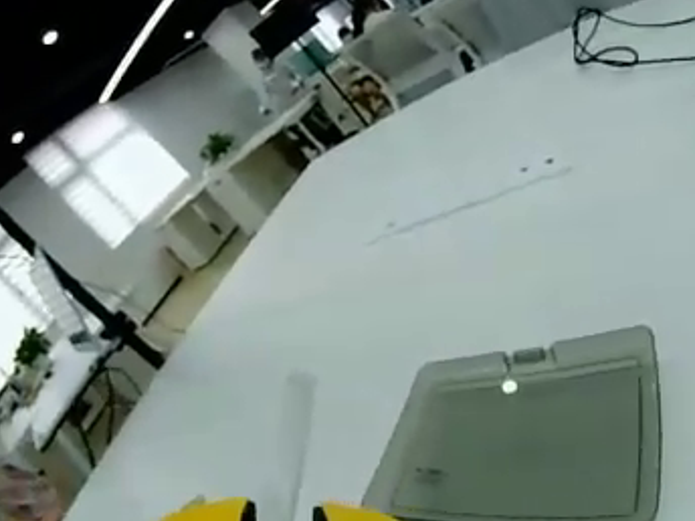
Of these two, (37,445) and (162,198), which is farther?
(162,198)

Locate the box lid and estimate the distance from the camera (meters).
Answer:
(526, 427), 0.210 meters

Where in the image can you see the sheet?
(293,427)

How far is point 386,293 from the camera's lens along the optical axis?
0.46m

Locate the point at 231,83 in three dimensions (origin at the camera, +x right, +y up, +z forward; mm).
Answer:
(-1663, 2733, 5961)

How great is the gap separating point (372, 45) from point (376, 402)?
1911mm

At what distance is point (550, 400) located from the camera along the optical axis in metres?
0.21

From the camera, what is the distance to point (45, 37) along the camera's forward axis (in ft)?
9.59

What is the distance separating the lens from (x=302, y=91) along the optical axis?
393.2cm

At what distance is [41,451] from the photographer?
58.7 cm

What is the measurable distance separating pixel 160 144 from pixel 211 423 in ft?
17.64

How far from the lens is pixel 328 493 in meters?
0.29

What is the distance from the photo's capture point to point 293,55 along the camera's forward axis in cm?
357.7

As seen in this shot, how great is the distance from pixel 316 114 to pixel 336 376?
394.0cm

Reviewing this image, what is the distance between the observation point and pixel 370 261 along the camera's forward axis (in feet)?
1.77

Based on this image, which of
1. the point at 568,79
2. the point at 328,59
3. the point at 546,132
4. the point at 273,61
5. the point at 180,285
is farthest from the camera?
the point at 180,285

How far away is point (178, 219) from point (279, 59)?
6.729 ft

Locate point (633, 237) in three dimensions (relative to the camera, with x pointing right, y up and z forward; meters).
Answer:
(0.229, 0.026, 0.287)

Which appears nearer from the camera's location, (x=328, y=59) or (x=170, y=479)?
(x=170, y=479)
